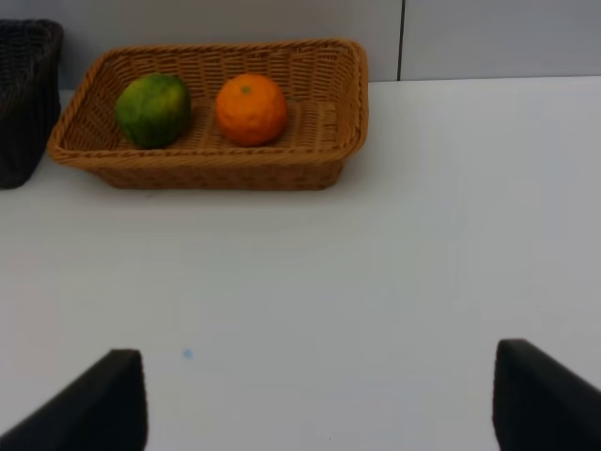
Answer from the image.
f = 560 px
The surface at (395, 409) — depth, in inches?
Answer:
~15.3in
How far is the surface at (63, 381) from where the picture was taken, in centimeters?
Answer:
~42.4cm
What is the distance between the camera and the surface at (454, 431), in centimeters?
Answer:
~37.6cm
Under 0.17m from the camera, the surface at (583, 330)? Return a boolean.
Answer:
False
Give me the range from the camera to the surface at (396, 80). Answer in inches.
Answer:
~26.4in
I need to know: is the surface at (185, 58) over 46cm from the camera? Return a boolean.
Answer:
True
